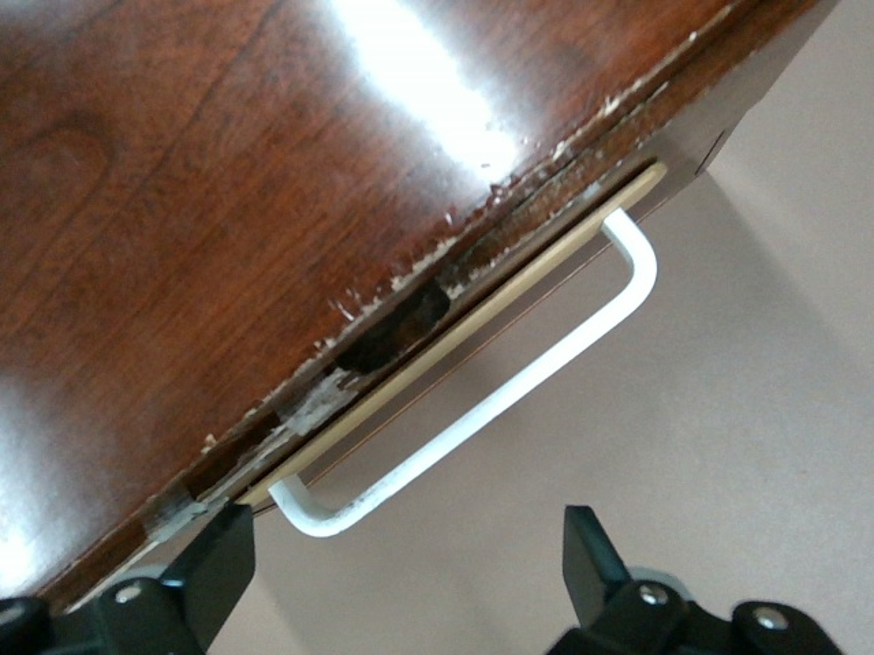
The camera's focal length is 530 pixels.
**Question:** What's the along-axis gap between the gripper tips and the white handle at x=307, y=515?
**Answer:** 0.020 m

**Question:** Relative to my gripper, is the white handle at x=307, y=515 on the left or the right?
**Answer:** left

